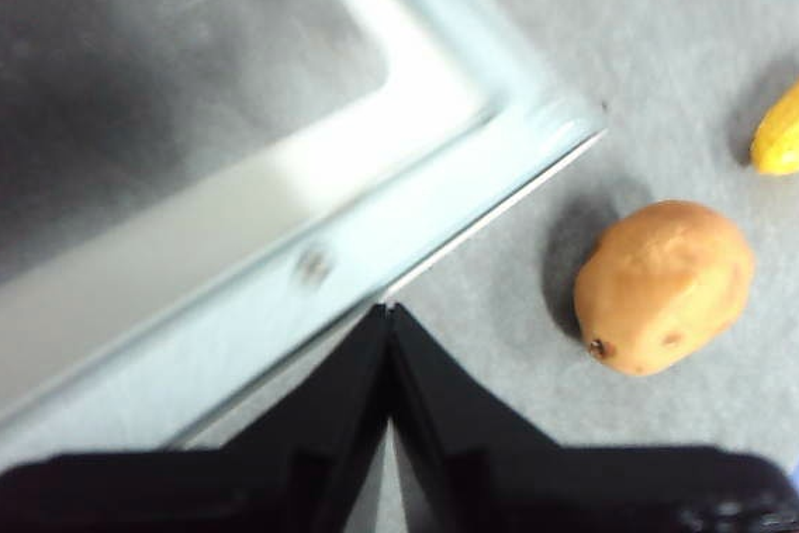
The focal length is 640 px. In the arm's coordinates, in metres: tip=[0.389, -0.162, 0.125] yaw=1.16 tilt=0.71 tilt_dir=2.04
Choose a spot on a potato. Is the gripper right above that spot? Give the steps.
Potato: at (666, 287)
Spot straight below the gripper: (235, 333)
Error right in the picture ≈ 0.162 m
Error up in the picture ≈ 0.016 m
Picture right, in the arm's axes = (cos(yaw), sin(yaw)) = (cos(1.16), sin(1.16)) = (0.399, 0.917)
Picture up, in the arm's axes = (-sin(yaw), cos(yaw)) = (-0.917, 0.399)
Move = error right * picture right + error up * picture up = 0.162 * (0.399, 0.917) + 0.016 * (-0.917, 0.399) = (0.050, 0.155) m
New position = tip + move = (0.389, -0.162) + (0.050, 0.155) = (0.439, -0.007) m
Length of the move = sqrt(0.050^2 + 0.155^2) = 0.163 m
Lined up (within 0.02 m)? 0.163 >= 0.02, so no
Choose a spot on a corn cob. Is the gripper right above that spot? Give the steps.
Corn cob: at (792, 124)
Spot straight below the gripper: (235, 333)
Error right in the picture ≈ 0.309 m
Error up in the picture ≈ 0.109 m
Picture right, in the arm's axes = (cos(yaw), sin(yaw)) = (cos(1.16), sin(1.16)) = (0.399, 0.917)
Picture up, in the arm's axes = (-sin(yaw), cos(yaw)) = (-0.917, 0.399)
Move = error right * picture right + error up * picture up = 0.309 * (0.399, 0.917) + 0.109 * (-0.917, 0.399) = (0.023, 0.327) m
New position = tip + move = (0.389, -0.162) + (0.023, 0.327) = (0.412, 0.165) m
Length of the move = sqrt(0.023^2 + 0.327^2) = 0.328 m
Lined up (within 0.02 m)? 0.328 >= 0.02, so no
